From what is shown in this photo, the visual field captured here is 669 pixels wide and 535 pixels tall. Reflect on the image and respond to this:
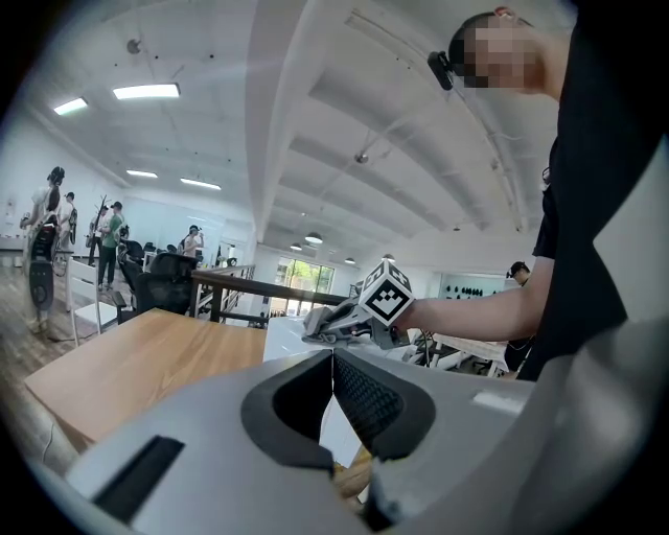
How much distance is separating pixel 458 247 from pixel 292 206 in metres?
6.11

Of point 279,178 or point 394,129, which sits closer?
point 394,129

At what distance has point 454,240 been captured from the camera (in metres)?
4.72

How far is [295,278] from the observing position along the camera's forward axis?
5.89 meters

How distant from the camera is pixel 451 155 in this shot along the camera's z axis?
218.4 cm

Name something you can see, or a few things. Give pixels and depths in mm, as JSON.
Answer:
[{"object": "microwave", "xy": [287, 338], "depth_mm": 324}]

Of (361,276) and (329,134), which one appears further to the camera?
(361,276)

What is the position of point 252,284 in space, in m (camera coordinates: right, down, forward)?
(-0.537, 0.104, 0.967)

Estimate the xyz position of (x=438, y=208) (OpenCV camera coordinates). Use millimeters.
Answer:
(3096, -1804, 4040)

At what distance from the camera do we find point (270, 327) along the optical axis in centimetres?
36.2

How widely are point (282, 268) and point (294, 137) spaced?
171.24 inches

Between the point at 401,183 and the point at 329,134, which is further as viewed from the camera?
the point at 401,183

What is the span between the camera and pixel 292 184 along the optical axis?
13.713 feet

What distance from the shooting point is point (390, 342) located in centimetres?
27.8

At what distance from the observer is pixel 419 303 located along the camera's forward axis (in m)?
0.27

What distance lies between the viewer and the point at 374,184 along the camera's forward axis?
3618 millimetres

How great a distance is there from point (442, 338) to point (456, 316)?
196.9 cm

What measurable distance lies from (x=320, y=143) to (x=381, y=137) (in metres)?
1.62
